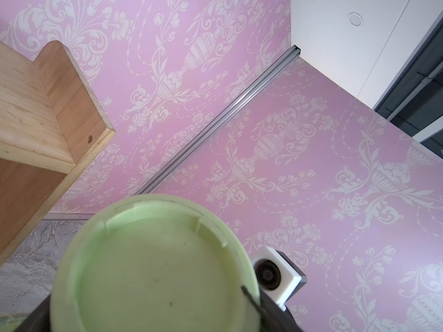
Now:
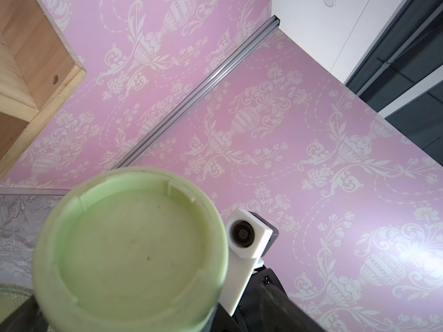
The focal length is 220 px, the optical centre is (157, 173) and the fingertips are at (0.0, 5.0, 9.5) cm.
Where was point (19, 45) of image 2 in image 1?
[60, 107]
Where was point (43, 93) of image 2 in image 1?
[79, 150]
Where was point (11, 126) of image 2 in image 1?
[52, 176]
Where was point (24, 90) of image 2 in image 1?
[64, 147]
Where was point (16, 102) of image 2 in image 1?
[58, 160]
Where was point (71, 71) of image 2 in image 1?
[103, 132]
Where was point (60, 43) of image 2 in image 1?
[94, 108]
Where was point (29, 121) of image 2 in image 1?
[67, 173]
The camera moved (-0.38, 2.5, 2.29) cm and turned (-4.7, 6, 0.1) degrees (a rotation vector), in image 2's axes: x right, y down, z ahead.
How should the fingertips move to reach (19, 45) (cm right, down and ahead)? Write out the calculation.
In image 1: (60, 107)
Lens distortion: small, but non-square pixels can throw off triangulation
Depth by eye ≈ 21.7 cm
Right of the camera ≈ -13.7 cm
Down from the camera ≈ -11.9 cm
Offset = (right, down, depth) - fingertips = (-13.7, -11.9, 21.7) - (0.0, 5.0, 9.5) = (-13.7, -16.9, 12.2) cm
Between the fingers? no
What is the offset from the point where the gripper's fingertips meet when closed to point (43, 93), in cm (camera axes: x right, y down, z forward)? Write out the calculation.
In image 1: (79, 150)
Lens distortion: small, but non-square pixels can throw off triangulation
Depth by eye ≈ 19.2 cm
Right of the camera ≈ -9.9 cm
Down from the camera ≈ -6.5 cm
Offset = (right, down, depth) - fingertips = (-9.9, -6.5, 19.2) - (0.0, 5.0, 9.5) = (-9.9, -11.5, 9.7) cm
Between the fingers? no
